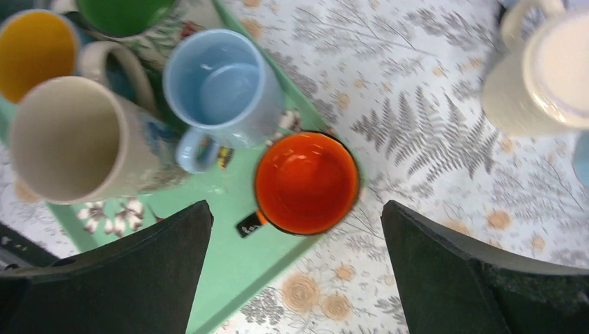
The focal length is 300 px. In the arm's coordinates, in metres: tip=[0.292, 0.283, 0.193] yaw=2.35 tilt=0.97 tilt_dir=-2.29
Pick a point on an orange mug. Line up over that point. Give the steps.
Orange mug: at (308, 173)
Going straight down, the gripper lands at: (314, 201)
Error right in the picture ≈ -0.007 m
Error up in the picture ≈ 0.030 m
Picture right, in the arm's axes = (cos(yaw), sin(yaw)) = (cos(2.35), sin(2.35)) = (-0.703, 0.711)
Picture up, in the arm's axes = (-sin(yaw), cos(yaw)) = (-0.711, -0.703)
Move = error right × picture right + error up × picture up = -0.007 × (-0.703, 0.711) + 0.030 × (-0.711, -0.703) = (-0.016, -0.026) m
New position = tip + move = (0.292, 0.283) + (-0.016, -0.026) = (0.276, 0.257) m
Distance to move = √((-0.016)² + (-0.026)²) = 0.031 m
Lined up already (within 0.02 m)? 0.031 ≥ 0.02, so no
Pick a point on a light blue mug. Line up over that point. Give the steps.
Light blue mug: at (224, 94)
Going straight down, the gripper lands at: (314, 201)
Error right in the picture ≈ -0.101 m
Error up in the picture ≈ 0.122 m
Picture right, in the arm's axes = (cos(yaw), sin(yaw)) = (cos(2.35), sin(2.35)) = (-0.703, 0.711)
Picture up, in the arm's axes = (-sin(yaw), cos(yaw)) = (-0.711, -0.703)
Move = error right × picture right + error up × picture up = -0.101 × (-0.703, 0.711) + 0.122 × (-0.711, -0.703) = (-0.016, -0.158) m
New position = tip + move = (0.292, 0.283) + (-0.016, -0.158) = (0.276, 0.125) m
Distance to move = √((-0.016)² + (-0.158)²) = 0.159 m
Lined up already (within 0.02 m)? 0.159 ≥ 0.02, so no
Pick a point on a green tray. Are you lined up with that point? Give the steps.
Green tray: at (246, 262)
Going straight down, the gripper lands at: (314, 201)
Error right in the picture ≈ -0.077 m
Error up in the picture ≈ -0.067 m
Picture right, in the arm's axes = (cos(yaw), sin(yaw)) = (cos(2.35), sin(2.35)) = (-0.703, 0.711)
Picture up, in the arm's axes = (-sin(yaw), cos(yaw)) = (-0.711, -0.703)
Move = error right × picture right + error up × picture up = -0.077 × (-0.703, 0.711) + (-0.067) × (-0.711, -0.703) = (0.102, -0.008) m
New position = tip + move = (0.292, 0.283) + (0.102, -0.008) = (0.394, 0.275) m
Distance to move = √(0.102² + (-0.008)²) = 0.102 m
Lined up (within 0.02 m)? 0.102 ≥ 0.02, so no
